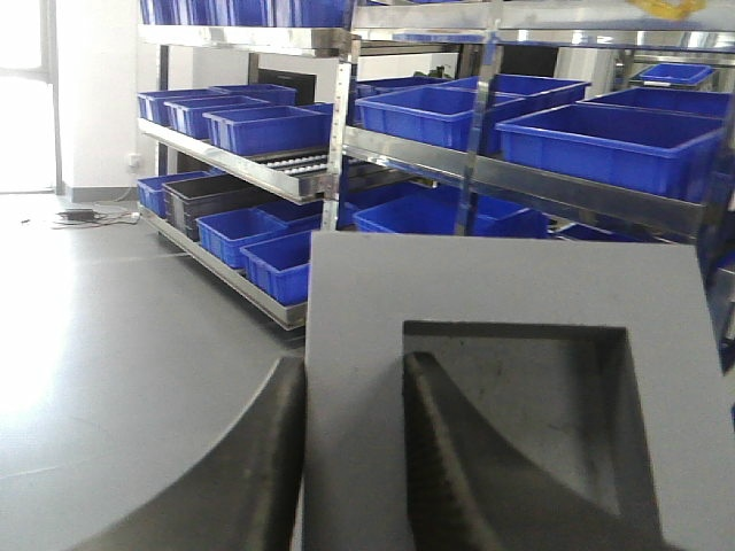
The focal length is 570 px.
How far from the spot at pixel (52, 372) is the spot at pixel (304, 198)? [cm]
The 3D distance between the spot at pixel (304, 198) and the spot at pixel (52, 372) comes to 111.6 centimetres.

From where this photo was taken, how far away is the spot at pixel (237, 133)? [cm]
Along the camera's viewing axis, the spot at pixel (237, 133) is 243.1 centimetres out.

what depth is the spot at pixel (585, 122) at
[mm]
In camera coordinates, the spot at pixel (585, 122) has a depth of 1632 millimetres.

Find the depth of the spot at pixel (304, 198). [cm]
The camera sees the spot at pixel (304, 198) at a depth of 218.8 centimetres.

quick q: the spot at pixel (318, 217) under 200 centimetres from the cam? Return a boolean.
false

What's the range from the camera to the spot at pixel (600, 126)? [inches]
Looking through the camera, the spot at pixel (600, 126) is about 63.1 inches away.

